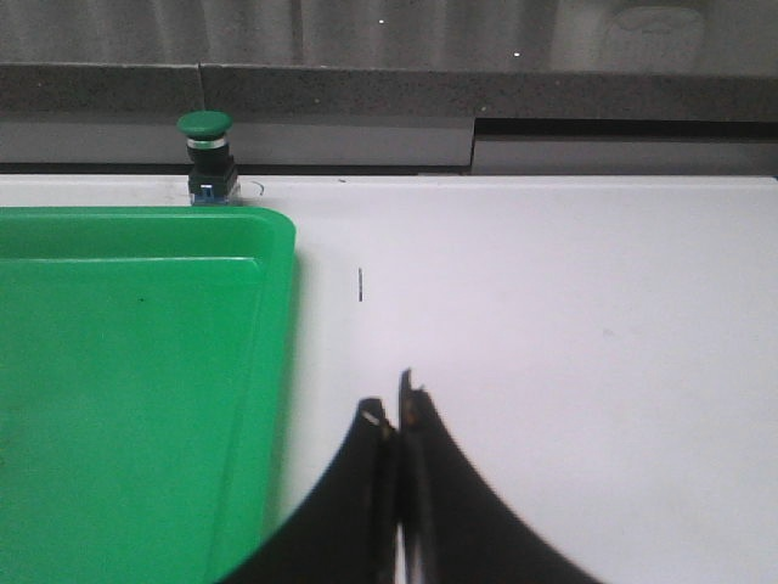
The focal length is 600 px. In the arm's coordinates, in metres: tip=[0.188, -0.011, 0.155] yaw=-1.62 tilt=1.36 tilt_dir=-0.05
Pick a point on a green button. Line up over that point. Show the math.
Green button: at (204, 153)
Going straight down, the gripper lands: below the image
Offset right in the image ~ -0.133 m
Offset up in the image ~ 0.330 m
Image right, in the arm's axes = (cos(yaw), sin(yaw)) = (cos(-1.62), sin(-1.62)) = (-0.049, -0.999)
Image up, in the arm's axes = (-sin(yaw), cos(yaw)) = (0.999, -0.049)
Move = offset right * image right + offset up * image up = -0.133 * (-0.049, -0.999) + 0.330 * (0.999, -0.049) = (0.336, 0.117) m
Target = tip + move = (0.188, -0.011) + (0.336, 0.117) = (0.524, 0.106) m
Length of the move = sqrt(0.336**2 + 0.117**2) = 0.356 m
Already lined up (within 0.02 m)? 0.356 >= 0.02, so no
